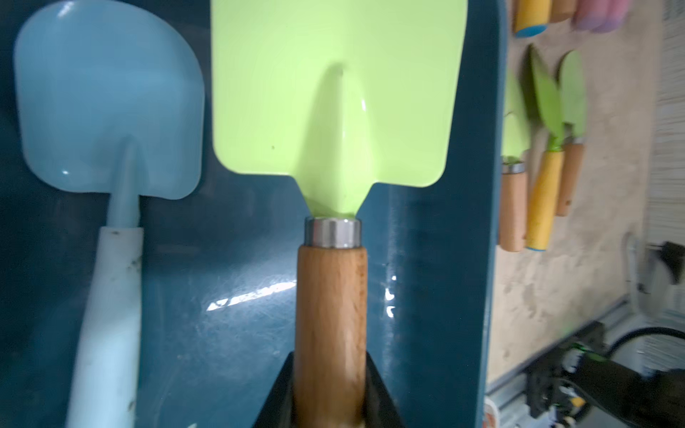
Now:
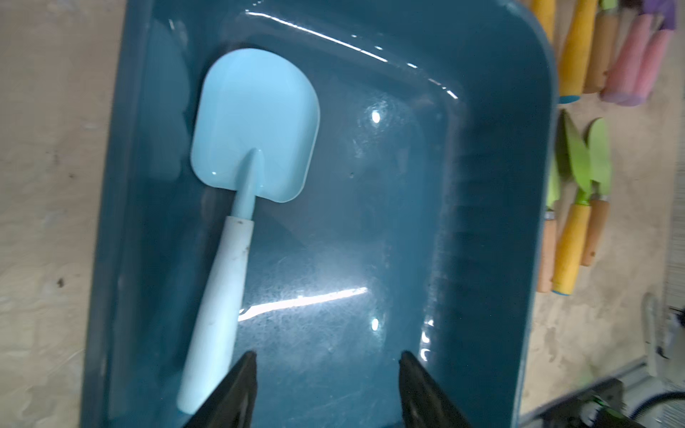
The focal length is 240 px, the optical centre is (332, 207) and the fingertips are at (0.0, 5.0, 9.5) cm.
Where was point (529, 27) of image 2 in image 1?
out of view
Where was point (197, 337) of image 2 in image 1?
[76, 381]
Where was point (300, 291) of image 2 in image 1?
[225, 298]
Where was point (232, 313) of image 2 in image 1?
[122, 344]
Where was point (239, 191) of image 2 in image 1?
[113, 193]
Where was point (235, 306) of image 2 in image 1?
[126, 334]
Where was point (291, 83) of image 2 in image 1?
[154, 41]
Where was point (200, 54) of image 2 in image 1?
[9, 12]
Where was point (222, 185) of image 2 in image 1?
[83, 188]
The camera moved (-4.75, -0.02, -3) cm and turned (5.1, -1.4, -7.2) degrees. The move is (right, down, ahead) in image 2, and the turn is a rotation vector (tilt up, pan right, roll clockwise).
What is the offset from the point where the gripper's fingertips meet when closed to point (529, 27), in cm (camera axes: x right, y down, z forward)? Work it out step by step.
Match in image 1: out of view, so can't triangulate
Estimated depth ≈ 15.8 cm
Right of the camera ≈ 13.1 cm
Down from the camera ≈ -11.2 cm
From the fingertips = (right, down, depth) - fingertips = (13.1, -11.2, 15.8) - (0.0, 5.0, 9.5) = (13.1, -16.2, 6.3) cm
Is that point where the fingertips would close? no
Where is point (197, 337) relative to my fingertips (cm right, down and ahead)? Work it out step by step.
Match in image 1: (76, 381)
Lens distortion: small
Without the rotation = (76, 381) rotated by (-5.1, 1.4, 7.2) degrees = (51, 375)
Shift in x = 51 - 197 = -146 px
Pixels from centre = 51 - 332 = -281 px
Depth = (focal length × move right - pixels from centre × move ahead) / shift = (240 × (-4.75) - (-281) × (-3)) / (-146) = (-1140 - 843) / (-146) = -1983 / (-146) = 13.6 cm
Right of the camera ≈ -7.6 cm
Down from the camera ≈ 6.9 cm
From the fingertips = (right, down, depth) - fingertips = (-7.6, 6.9, 13.6) - (0.0, 5.0, 9.5) = (-7.6, 1.9, 4.1) cm
Is that point where the fingertips would close? no
